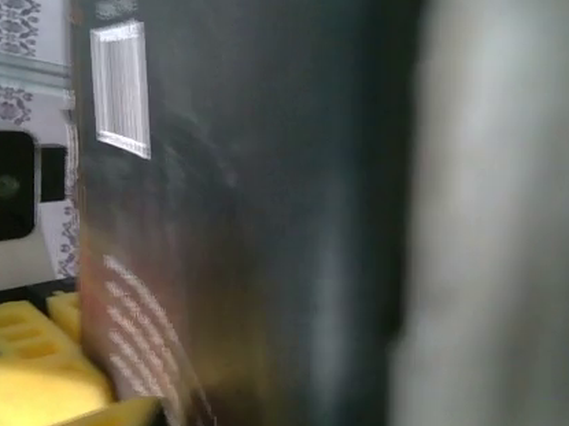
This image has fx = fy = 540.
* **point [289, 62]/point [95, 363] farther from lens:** point [95, 363]
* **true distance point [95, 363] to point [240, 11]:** 10.2 cm
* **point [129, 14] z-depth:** 10.0 cm
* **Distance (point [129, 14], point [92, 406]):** 9.2 cm
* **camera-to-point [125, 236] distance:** 11.0 cm
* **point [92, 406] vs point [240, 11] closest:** point [240, 11]
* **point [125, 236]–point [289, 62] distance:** 6.2 cm
